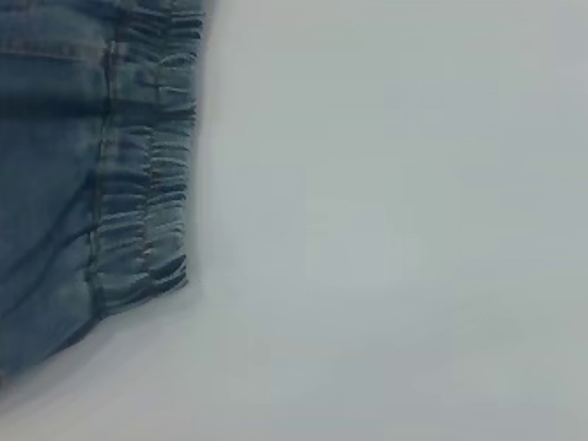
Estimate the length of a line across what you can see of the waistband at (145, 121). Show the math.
Physical span ≈ 3.9 cm
Edge pixels: (107, 118), (191, 126)
Span in the image = √((191 - 107)² + (126 - 118)²) = 84 px
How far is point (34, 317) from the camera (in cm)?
44.2
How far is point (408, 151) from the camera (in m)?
0.497
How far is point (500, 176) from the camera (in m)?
0.488
